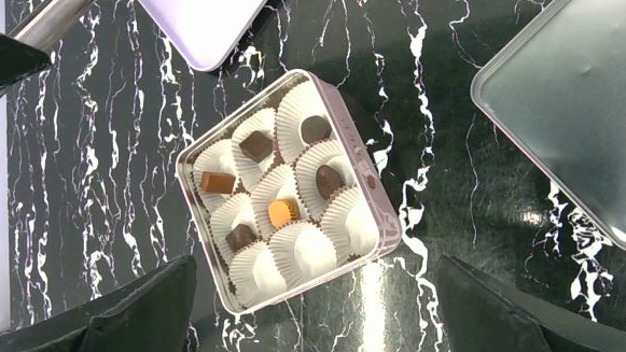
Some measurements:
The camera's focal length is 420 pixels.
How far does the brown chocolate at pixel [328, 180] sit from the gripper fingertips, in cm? Around 25.8 cm
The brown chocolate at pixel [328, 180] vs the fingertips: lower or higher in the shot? Higher
